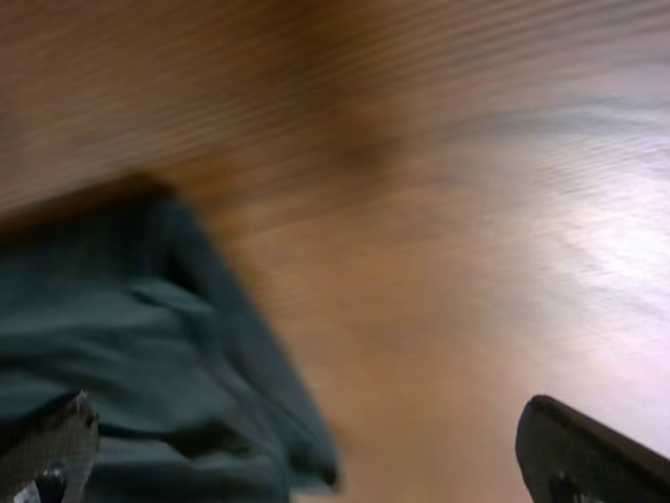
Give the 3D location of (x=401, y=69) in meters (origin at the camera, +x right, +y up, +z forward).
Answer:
(0.016, 0.044, 0.110)

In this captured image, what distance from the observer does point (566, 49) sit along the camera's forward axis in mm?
106

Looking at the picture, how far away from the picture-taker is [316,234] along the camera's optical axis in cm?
13.8

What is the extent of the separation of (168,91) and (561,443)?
0.386 feet

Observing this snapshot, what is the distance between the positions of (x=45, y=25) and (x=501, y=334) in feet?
0.531

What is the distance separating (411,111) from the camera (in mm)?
116

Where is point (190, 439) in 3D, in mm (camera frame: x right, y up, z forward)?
(-67, -87, 205)

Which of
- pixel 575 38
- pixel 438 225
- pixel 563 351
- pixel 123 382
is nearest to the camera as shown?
pixel 575 38

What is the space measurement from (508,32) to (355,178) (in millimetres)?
50

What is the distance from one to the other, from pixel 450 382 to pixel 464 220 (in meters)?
0.071

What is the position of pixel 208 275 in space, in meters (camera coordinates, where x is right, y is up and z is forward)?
(-0.042, -0.008, 0.148)

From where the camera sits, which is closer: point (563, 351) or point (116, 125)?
point (116, 125)

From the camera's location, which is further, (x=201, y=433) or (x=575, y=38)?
(x=201, y=433)

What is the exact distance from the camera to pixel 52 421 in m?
0.076

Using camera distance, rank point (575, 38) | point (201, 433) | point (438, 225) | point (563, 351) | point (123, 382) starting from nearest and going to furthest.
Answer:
1. point (575, 38)
2. point (438, 225)
3. point (563, 351)
4. point (123, 382)
5. point (201, 433)

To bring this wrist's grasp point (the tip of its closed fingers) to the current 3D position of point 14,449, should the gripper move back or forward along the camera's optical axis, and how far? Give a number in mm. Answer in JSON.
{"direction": "back", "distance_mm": 29}

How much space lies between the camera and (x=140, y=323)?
162mm

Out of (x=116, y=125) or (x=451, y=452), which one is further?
(x=451, y=452)

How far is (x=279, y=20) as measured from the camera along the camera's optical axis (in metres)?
0.105

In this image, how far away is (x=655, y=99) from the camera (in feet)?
0.366

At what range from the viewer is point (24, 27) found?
0.108 meters

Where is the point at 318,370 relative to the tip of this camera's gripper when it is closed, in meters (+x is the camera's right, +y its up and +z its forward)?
(0.000, -0.011, 0.079)

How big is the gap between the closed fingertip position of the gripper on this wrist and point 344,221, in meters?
0.060

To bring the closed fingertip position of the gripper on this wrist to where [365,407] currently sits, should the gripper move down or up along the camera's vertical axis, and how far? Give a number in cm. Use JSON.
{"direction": "down", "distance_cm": 2.9}

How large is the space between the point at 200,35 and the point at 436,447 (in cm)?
18.1

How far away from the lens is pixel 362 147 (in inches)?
4.80

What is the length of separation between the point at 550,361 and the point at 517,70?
0.337 ft
